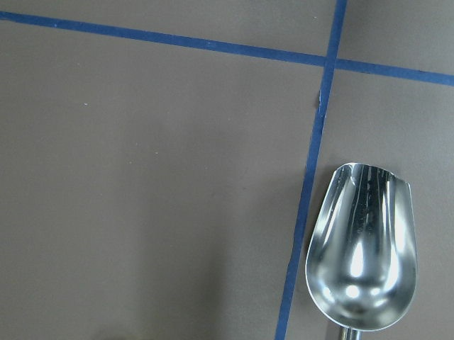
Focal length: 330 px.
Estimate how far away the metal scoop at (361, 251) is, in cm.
30.2
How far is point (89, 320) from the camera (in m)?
0.350
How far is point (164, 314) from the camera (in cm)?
34.4
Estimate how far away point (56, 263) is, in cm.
35.1
